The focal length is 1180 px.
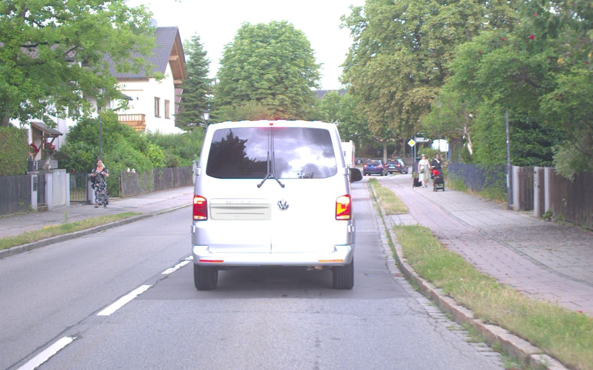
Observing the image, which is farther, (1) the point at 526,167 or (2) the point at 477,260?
(1) the point at 526,167

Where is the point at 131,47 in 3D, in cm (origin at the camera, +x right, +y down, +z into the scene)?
(-464, -386, 3325)

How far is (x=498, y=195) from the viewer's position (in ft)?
122

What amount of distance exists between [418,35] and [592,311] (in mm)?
52673

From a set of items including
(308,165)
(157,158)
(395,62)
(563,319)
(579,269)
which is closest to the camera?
(563,319)

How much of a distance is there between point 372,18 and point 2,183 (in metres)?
39.9

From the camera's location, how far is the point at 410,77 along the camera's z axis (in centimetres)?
6142

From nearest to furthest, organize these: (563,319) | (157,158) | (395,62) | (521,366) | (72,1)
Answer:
(521,366), (563,319), (72,1), (157,158), (395,62)

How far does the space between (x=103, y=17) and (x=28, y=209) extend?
19.3 feet

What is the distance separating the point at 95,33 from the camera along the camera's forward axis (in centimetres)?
3040

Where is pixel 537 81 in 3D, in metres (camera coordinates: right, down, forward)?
(4.24, -1.81, 20.90)

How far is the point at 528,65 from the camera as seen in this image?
19.4 meters

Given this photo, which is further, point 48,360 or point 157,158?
point 157,158

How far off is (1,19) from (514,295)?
21.2 meters

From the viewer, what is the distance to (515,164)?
3386cm

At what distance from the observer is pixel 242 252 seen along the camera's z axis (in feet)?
41.9

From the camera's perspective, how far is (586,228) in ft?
71.7

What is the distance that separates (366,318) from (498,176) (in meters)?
26.3

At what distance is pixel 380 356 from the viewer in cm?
913

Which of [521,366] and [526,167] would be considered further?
[526,167]

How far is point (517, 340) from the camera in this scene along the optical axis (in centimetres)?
924

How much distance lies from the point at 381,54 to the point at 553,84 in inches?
1843

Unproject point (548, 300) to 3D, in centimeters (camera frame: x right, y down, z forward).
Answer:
(242, 111, 1139)
